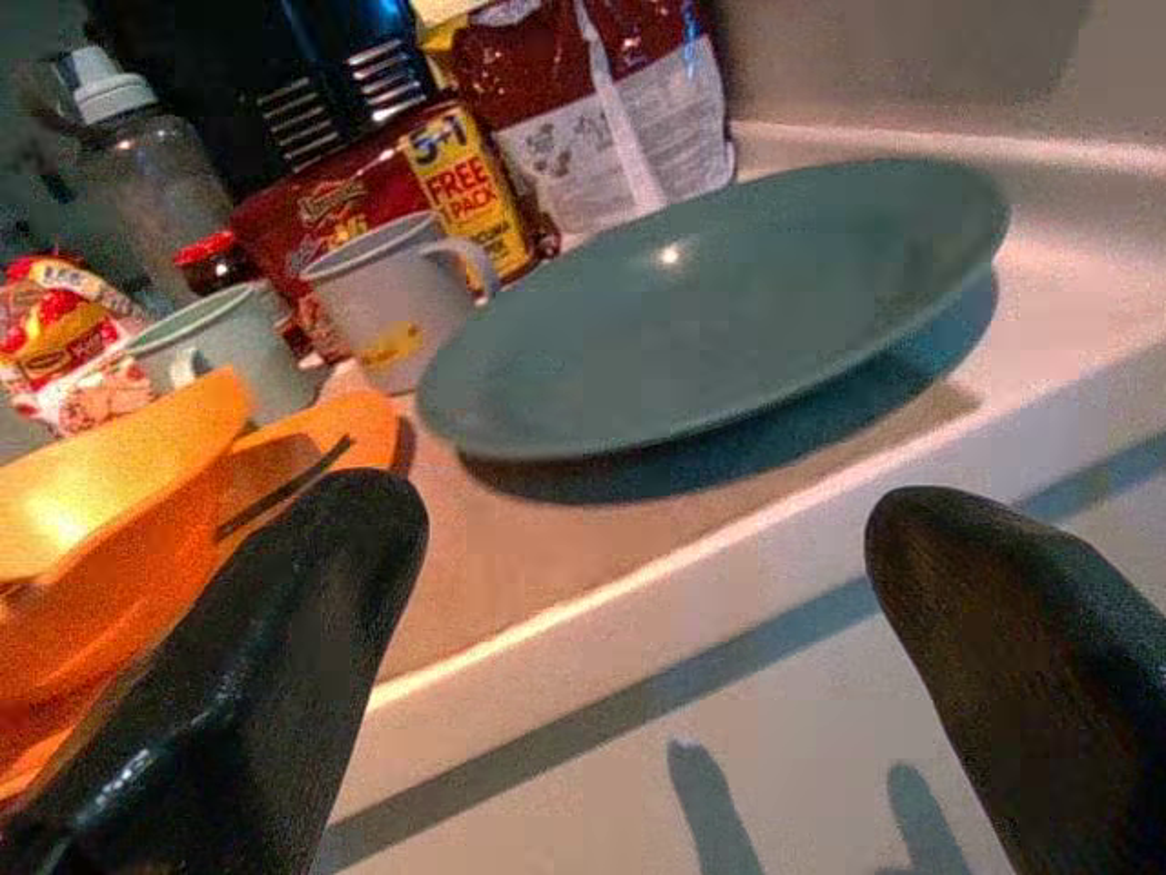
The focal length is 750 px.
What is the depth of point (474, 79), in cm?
48.6
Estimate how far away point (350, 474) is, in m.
0.092
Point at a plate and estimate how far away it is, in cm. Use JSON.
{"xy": [722, 305], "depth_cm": 33.9}
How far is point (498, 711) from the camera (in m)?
0.214
